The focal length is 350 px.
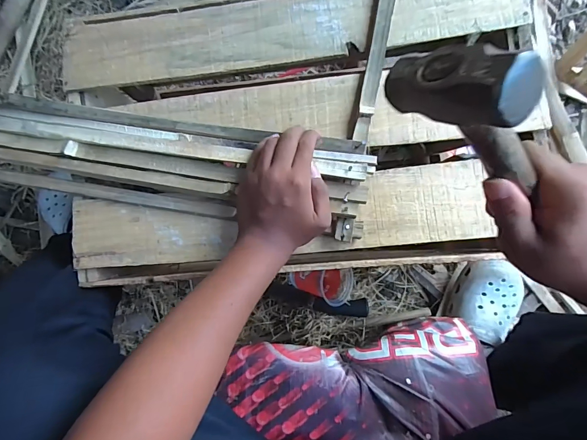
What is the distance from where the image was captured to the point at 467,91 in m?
0.18

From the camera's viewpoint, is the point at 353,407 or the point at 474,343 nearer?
the point at 353,407

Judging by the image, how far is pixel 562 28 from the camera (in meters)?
0.80

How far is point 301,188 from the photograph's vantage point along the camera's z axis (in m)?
0.37

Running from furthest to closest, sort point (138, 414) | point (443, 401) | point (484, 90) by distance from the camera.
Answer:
point (443, 401) → point (138, 414) → point (484, 90)

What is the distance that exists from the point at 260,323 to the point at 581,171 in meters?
0.61

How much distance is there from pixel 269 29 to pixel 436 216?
314 millimetres

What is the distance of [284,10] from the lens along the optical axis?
44.8 cm

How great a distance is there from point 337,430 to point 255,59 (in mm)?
495

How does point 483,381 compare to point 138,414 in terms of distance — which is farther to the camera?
point 483,381

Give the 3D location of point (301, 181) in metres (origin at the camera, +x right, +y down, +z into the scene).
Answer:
(0.007, -0.042, 0.371)

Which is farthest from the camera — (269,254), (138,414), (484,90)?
(269,254)

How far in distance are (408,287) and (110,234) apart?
1.896 feet

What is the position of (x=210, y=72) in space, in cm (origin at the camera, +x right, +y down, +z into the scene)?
(-10.9, -19.2, 44.5)

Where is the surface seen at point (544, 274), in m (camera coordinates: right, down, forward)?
(0.184, 0.041, 0.276)

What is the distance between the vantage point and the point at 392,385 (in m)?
0.48

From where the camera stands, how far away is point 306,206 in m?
0.38

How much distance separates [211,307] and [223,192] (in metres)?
0.15

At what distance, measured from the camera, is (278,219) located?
1.229 feet

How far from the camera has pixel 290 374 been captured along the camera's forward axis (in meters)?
0.48

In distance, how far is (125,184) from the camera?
429mm

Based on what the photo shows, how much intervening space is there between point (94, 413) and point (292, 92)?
1.266ft

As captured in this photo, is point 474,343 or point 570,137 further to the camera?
point 570,137
